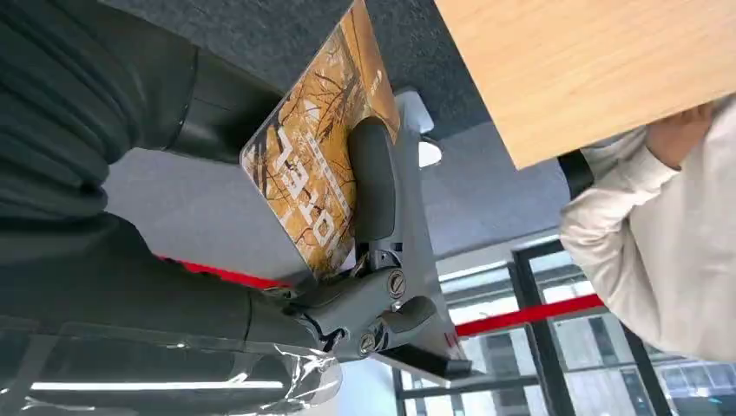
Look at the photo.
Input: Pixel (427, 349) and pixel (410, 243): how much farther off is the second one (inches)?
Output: 6.6
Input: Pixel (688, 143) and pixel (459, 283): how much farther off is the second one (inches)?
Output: 118.2
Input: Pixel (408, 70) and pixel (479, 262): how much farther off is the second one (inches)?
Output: 80.0
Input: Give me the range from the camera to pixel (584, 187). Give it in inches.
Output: 31.6
